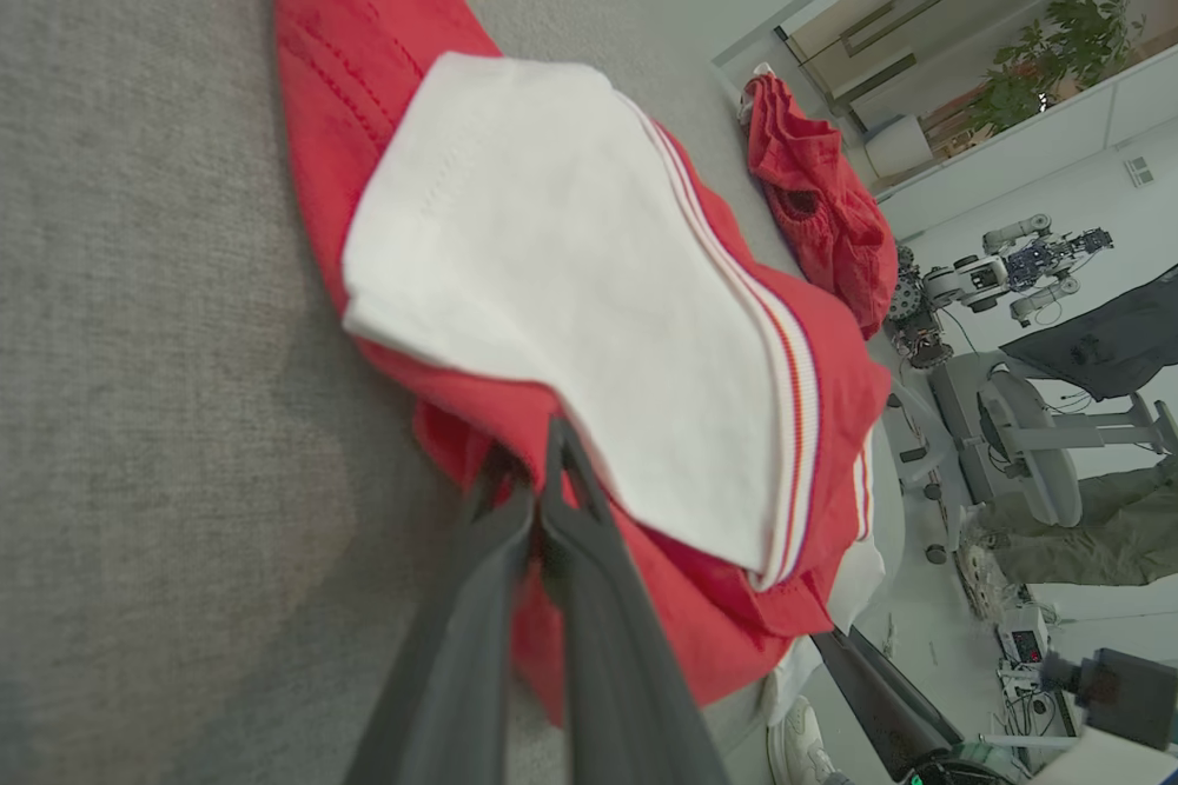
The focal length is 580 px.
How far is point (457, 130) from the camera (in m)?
0.119
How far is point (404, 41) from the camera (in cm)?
12.0
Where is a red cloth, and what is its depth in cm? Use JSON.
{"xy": [827, 213], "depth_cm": 35.3}
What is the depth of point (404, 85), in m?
0.116
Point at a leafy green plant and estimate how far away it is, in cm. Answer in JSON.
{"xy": [1073, 45], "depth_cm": 305.8}
